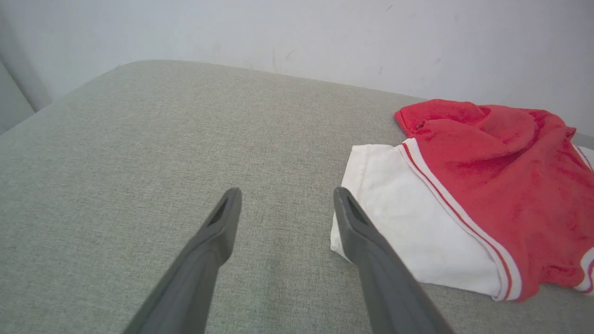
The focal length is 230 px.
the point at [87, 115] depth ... 0.265 m
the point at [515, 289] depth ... 0.158 m
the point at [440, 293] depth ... 0.163 m
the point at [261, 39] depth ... 0.542 m
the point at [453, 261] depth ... 0.173 m
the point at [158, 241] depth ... 0.166 m
